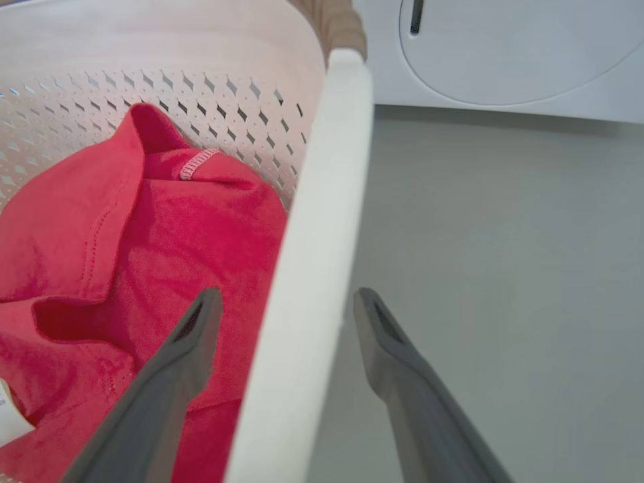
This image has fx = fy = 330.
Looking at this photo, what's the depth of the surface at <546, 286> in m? 0.212 m
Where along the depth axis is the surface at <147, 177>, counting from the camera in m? 0.163 m
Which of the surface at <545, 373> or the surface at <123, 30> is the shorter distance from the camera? the surface at <123, 30>
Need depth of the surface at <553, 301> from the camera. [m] 0.208 m
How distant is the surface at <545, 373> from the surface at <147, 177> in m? 0.243 m
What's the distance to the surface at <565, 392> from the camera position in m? 0.189 m
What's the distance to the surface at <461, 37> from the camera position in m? 0.202 m
